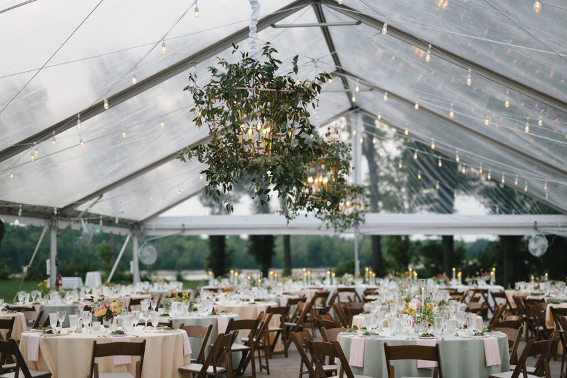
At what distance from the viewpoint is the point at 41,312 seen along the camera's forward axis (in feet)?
26.1

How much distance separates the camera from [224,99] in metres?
5.44

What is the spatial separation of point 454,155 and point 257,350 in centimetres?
859

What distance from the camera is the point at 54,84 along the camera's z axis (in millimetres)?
8148

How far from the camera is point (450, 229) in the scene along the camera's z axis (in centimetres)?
1685

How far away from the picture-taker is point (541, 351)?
15.7 ft

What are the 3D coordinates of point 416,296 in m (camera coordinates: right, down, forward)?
(1.71, 1.39, 7.82)

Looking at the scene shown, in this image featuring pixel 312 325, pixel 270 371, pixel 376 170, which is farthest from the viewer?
pixel 376 170

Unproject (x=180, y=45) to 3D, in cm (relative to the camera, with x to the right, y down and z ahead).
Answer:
(-148, -207, 895)

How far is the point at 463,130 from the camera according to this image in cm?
1242

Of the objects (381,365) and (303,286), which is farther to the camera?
(303,286)

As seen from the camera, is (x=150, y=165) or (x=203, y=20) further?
(x=150, y=165)

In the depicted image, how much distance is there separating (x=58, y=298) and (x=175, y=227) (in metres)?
7.46

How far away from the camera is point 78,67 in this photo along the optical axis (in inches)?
318

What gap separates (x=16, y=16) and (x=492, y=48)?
5722mm

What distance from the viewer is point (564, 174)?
12.3m

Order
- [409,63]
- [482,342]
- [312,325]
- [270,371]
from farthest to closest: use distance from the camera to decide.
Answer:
[312,325] → [409,63] → [270,371] → [482,342]

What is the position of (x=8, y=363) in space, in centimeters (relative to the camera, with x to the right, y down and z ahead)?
(-308, 196, 692)

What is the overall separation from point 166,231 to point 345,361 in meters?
14.0

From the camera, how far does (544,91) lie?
8584mm

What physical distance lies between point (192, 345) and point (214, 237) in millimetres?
14908

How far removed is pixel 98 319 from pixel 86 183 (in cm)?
347
